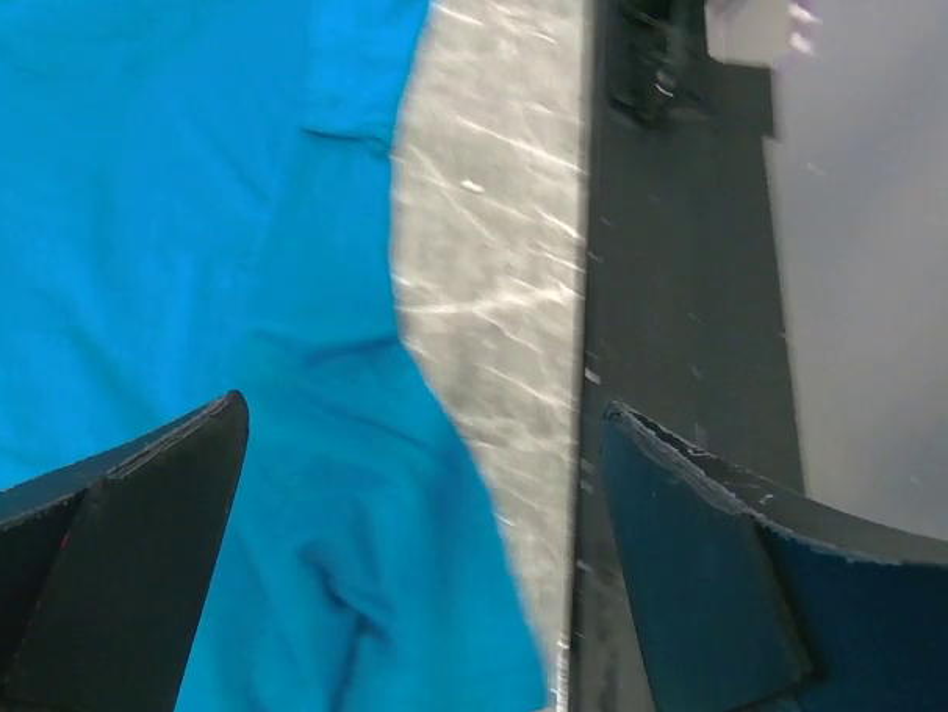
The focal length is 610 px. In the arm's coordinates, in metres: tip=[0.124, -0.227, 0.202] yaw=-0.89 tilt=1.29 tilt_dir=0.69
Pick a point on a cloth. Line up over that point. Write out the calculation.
Cloth: at (171, 143)
Where the gripper would land: (447, 518)
Gap right in the picture ≈ -0.194 m
Gap up in the picture ≈ 0.246 m
Picture right, in the arm's axes = (cos(yaw), sin(yaw)) = (cos(-0.89), sin(-0.89)) = (0.629, -0.777)
Picture up, in the arm's axes = (-sin(yaw), cos(yaw)) = (0.777, 0.629)
Move = gap right · picture right + gap up · picture up = -0.194 · (0.629, -0.777) + 0.246 · (0.777, 0.629) = (0.069, 0.305) m
New position = tip + move = (0.124, -0.227) + (0.069, 0.305) = (0.193, 0.078) m
Length of the move = √(0.069² + 0.305²) = 0.313 m
Lined up to begin with (within 0.02 m)? 0.313 ≥ 0.02, so no
